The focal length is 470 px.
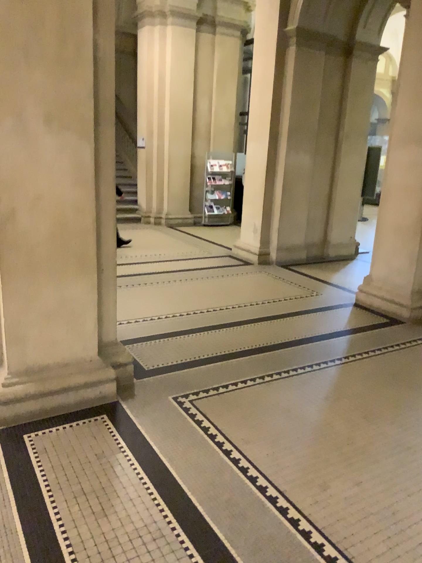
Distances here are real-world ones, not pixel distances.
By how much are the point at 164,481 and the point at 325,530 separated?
2.54 feet

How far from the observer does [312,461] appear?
250cm

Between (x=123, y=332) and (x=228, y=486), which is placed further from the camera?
(x=123, y=332)

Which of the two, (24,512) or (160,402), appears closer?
(24,512)

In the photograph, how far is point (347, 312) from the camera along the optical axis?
4910mm

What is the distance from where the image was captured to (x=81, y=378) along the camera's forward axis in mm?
2895

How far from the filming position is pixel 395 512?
2.18 metres

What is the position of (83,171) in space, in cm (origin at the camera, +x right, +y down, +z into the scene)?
(-72, -59, 266)

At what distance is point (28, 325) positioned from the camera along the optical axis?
2.72m

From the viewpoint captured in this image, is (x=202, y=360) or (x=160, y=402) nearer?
(x=160, y=402)

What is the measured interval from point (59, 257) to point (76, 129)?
73 cm

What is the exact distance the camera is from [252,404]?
10.1ft

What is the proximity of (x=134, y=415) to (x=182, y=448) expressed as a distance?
0.44 metres

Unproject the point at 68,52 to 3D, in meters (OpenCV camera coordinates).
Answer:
(-0.76, -1.18, 2.48)

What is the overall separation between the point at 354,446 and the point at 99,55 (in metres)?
2.64

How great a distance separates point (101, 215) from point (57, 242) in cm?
30

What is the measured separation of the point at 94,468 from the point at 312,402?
1.49m

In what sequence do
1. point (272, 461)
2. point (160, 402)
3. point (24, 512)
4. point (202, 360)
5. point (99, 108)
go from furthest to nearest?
point (202, 360), point (160, 402), point (99, 108), point (272, 461), point (24, 512)

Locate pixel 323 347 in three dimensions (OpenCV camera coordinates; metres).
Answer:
(0.98, 0.62, 4.03)

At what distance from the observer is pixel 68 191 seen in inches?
104

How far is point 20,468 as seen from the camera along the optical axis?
7.62ft

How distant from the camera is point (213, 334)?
4.22m

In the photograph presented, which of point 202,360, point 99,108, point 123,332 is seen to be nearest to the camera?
point 99,108
